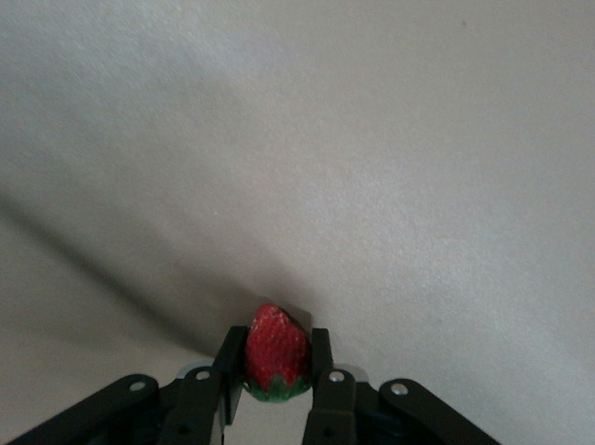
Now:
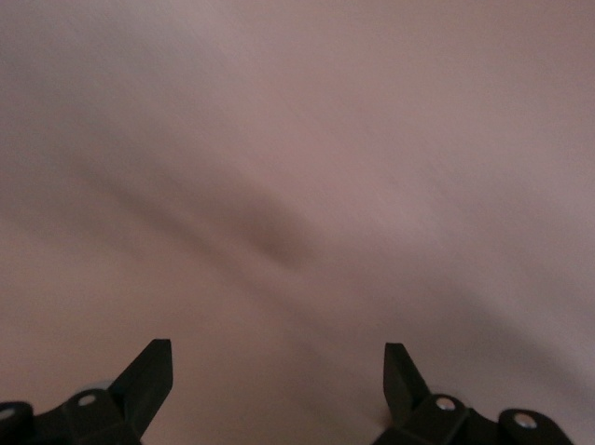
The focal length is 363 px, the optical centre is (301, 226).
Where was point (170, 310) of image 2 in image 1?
out of view
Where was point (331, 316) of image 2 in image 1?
[220, 200]
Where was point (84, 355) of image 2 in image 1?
out of view
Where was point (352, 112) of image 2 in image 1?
out of view
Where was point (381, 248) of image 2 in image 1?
[309, 81]
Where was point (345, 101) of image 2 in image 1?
out of view
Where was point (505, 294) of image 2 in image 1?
[502, 183]
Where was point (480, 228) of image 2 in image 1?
[467, 65]
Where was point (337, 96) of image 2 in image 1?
out of view
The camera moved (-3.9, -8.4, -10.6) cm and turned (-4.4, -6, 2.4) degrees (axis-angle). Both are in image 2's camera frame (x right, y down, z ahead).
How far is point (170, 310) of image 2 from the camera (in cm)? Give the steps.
In image 1: out of view, so can't triangulate
Depth ≈ 25.0 cm
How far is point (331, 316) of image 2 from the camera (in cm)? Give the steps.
In image 1: (220, 200)
Lens distortion: small
Corrected for the turn = (220, 200) rotated by (4.4, 6, -2.4) degrees = (257, 175)
Shift in y = 175 - 316 = -141 px
Pixels from centre = 175 - 226 = -51 px
Depth = (focal length * move down - pixels from centre * move ahead) / shift = (363 * (-8.4) - (-51) * (-10.6)) / (-141) = (-3049.2 - 540.6) / (-141) = -3589.8 / (-141) = 25.5 cm
